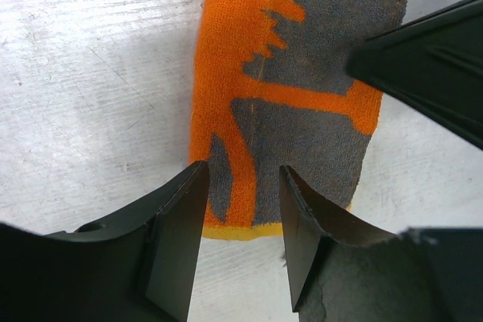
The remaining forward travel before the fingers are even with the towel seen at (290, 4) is 0.094 metres.
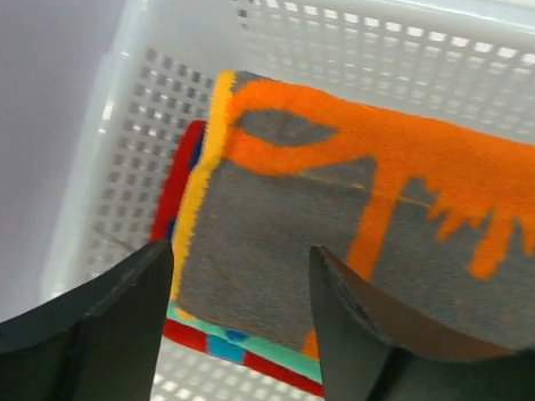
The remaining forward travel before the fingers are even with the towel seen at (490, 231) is 0.031 metres.
